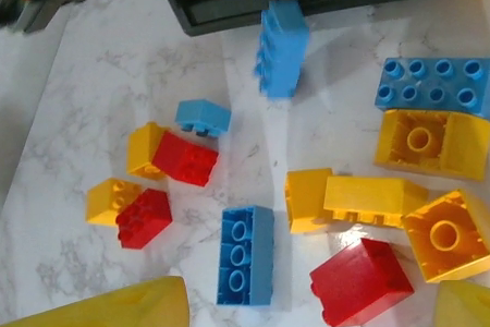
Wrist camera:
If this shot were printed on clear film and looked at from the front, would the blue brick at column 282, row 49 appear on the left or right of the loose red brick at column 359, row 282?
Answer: Left
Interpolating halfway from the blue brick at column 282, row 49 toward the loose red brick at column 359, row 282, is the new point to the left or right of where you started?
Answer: Right
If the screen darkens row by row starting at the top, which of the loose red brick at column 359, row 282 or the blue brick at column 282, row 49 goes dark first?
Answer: The blue brick
